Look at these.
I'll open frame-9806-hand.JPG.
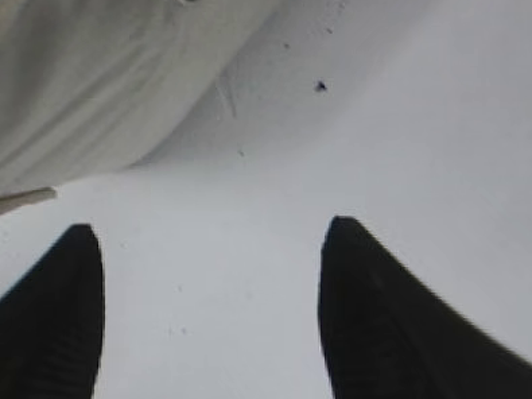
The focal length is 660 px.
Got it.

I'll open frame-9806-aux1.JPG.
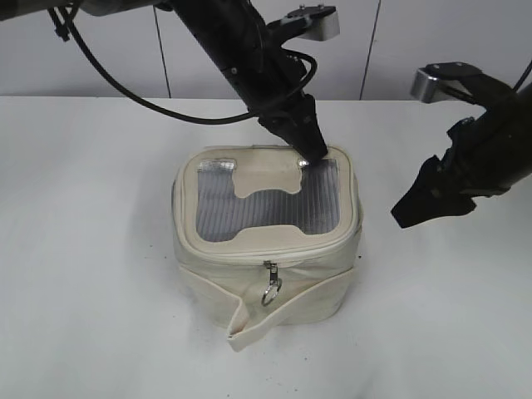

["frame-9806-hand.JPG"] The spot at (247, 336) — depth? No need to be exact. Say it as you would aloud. ten inches
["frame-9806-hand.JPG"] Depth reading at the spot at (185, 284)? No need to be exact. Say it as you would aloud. ten inches
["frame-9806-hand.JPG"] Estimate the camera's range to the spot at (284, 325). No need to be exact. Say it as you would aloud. ten inches
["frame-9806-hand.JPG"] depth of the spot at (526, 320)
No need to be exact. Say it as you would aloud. nine inches
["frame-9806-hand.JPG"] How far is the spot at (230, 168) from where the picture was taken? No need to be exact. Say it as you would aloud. ten inches
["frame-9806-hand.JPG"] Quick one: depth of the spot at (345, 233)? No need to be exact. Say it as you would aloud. four inches
